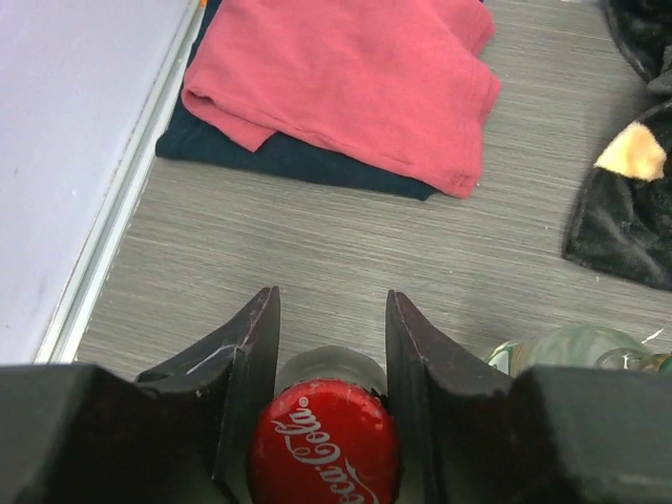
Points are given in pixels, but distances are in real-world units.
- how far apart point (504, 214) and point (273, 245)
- 0.195 m.
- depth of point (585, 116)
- 0.373 m.
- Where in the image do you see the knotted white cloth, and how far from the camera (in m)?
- No knotted white cloth visible.
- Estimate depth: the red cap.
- 0.075 m.
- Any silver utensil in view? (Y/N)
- N.
